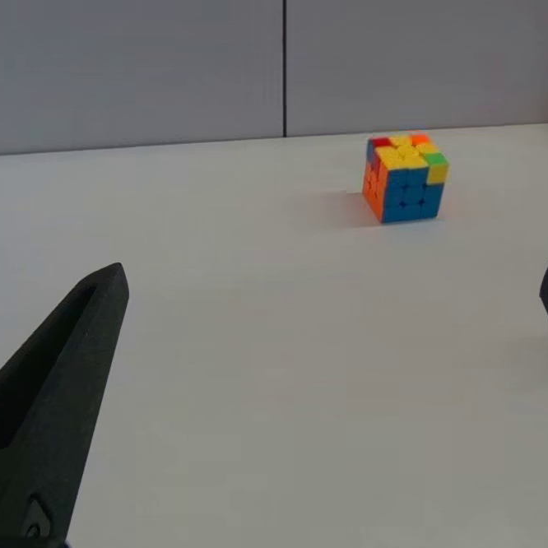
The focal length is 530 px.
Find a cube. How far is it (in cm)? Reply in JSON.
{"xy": [405, 174], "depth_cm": 44.7}
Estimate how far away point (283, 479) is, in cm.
30.2
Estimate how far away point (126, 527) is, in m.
0.281
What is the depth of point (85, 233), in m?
0.468
